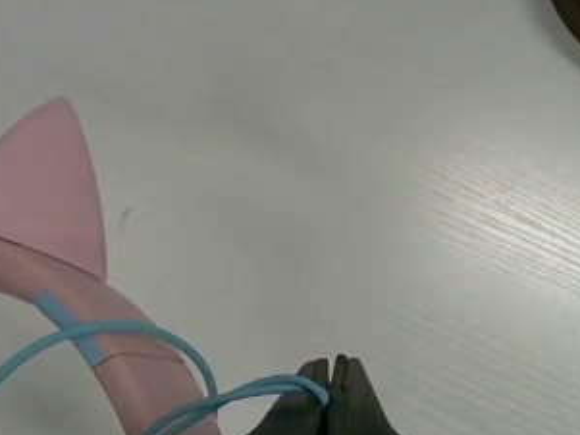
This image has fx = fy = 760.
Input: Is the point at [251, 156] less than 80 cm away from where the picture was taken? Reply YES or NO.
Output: YES.
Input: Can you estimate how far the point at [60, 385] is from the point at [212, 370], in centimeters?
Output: About 7.9 cm apart.
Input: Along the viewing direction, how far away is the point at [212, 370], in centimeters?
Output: It's roughly 39.2 cm from the lens.
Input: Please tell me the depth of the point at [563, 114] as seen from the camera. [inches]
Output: Estimated at 15.9 in.
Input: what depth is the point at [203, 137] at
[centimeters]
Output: The camera is 41.7 cm from the point at [203, 137].
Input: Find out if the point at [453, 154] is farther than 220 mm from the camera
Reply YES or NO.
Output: YES.
